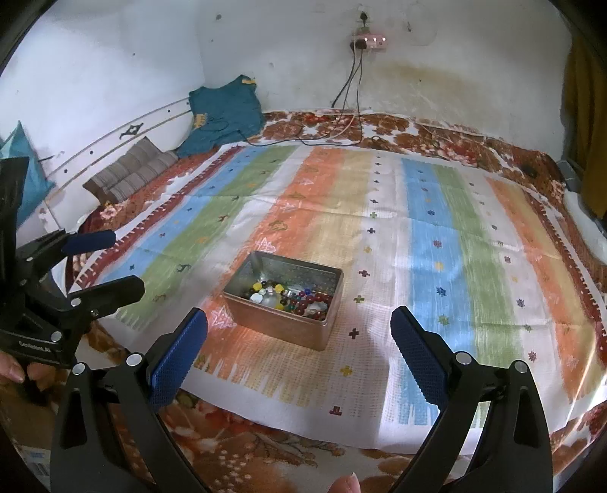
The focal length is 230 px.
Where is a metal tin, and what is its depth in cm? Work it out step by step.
Pixel: (262, 266)
Opposite edges: (270, 335), (292, 259)
Span in the image = sqrt((292 - 270)^2 + (335 - 259)^2) = 79 px
Actual span: about 11.2 cm
Distance = focal length * actual span / span in the image = 230 * 11.2 / 79 = 32.6 cm
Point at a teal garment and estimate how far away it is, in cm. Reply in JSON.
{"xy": [230, 108], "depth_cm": 100.0}
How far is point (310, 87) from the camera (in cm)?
98.4
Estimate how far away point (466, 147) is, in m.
0.75
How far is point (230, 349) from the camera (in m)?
0.28
